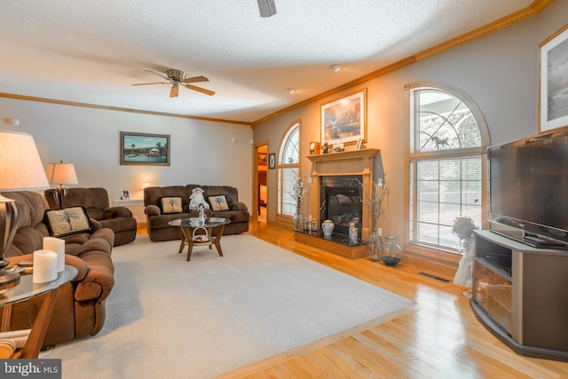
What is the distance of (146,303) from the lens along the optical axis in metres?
2.57

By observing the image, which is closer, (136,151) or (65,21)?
(65,21)

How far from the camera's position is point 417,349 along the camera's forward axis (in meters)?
1.89

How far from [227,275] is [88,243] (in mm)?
1471

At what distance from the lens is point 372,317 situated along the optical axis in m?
2.33

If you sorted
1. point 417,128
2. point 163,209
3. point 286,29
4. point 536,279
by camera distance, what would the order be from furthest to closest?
1. point 163,209
2. point 417,128
3. point 286,29
4. point 536,279

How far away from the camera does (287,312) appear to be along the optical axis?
2414 millimetres

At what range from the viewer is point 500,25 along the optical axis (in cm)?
287

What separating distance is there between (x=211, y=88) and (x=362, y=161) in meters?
2.91

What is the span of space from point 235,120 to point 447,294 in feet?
21.0

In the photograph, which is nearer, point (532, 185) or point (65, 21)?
point (532, 185)

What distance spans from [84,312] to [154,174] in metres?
5.30

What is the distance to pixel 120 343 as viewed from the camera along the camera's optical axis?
1930 millimetres

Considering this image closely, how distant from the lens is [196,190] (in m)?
5.66

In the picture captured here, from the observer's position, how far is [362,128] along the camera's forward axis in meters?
4.53

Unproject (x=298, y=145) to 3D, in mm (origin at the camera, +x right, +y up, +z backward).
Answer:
(322, 975, -6184)

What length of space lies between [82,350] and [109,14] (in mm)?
2943

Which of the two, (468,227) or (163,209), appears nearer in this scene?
(468,227)

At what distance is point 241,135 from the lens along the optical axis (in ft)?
26.0

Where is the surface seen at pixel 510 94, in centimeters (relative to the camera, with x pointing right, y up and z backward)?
(227, 95, -281)

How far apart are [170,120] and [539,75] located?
680 centimetres

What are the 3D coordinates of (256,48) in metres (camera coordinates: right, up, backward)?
(-0.35, 1.75, -3.48)

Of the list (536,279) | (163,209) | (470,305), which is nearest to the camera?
(536,279)
